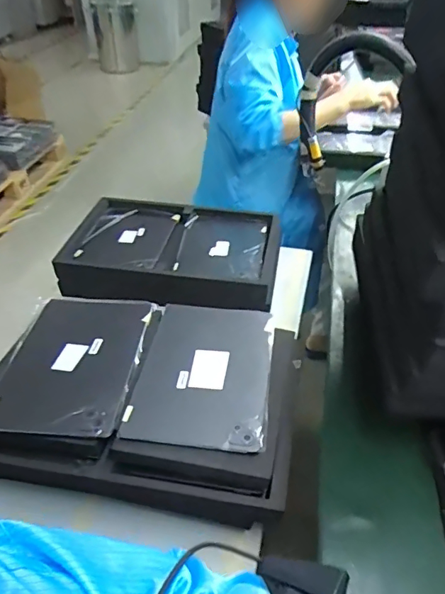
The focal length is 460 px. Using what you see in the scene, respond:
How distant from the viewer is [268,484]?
0.495 metres

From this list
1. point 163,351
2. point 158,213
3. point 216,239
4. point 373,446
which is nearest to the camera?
point 373,446

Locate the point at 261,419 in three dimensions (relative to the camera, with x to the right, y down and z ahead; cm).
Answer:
(4.8, 15.0, 53.5)

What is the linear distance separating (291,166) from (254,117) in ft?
0.592

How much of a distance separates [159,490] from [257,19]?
1017 mm

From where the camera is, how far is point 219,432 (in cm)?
51.6

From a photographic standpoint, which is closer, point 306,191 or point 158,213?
point 158,213

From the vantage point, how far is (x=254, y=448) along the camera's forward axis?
1.639 feet

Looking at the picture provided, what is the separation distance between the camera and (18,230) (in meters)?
2.088

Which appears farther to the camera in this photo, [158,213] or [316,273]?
[316,273]

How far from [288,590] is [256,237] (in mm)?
771

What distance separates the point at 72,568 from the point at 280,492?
0.880 feet

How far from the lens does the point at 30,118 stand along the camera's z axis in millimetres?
2455

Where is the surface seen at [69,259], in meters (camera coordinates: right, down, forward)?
(-0.295, -0.063, 0.929)

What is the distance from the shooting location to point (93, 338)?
0.638 metres

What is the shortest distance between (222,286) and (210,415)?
1.315ft

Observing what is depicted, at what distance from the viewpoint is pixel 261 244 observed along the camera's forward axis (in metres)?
0.998

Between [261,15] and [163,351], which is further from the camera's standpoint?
[261,15]

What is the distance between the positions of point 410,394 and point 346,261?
0.467m

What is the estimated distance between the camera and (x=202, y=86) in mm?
1923

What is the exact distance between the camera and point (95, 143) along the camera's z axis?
8.806ft

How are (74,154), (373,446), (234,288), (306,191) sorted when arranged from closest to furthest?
(373,446)
(234,288)
(306,191)
(74,154)

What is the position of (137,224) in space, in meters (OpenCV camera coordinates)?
(-0.187, -0.149, 1.074)
